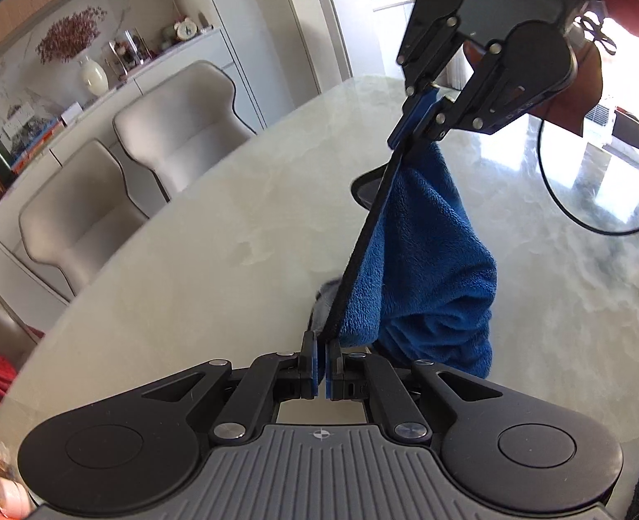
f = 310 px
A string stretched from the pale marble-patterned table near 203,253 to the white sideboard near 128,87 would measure 102.4 centimeters.
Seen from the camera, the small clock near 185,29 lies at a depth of 101.7 centimeters.
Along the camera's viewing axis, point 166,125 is 96.6 centimeters out.
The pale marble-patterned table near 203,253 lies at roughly 44.0 centimeters from the camera.
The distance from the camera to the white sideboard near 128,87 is 93.2 centimeters.
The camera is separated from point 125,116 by 86.6 centimeters.
